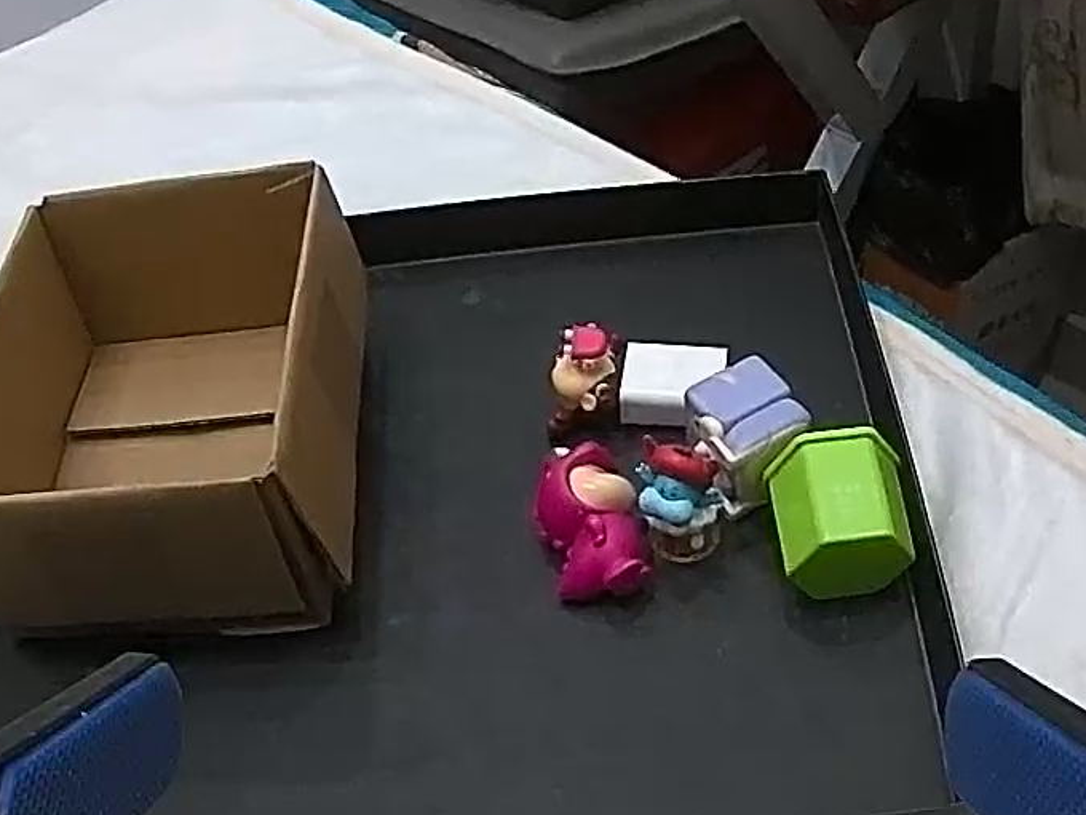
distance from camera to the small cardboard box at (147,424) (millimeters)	523
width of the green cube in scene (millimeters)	47
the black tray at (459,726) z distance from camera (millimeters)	415
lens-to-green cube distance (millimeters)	414
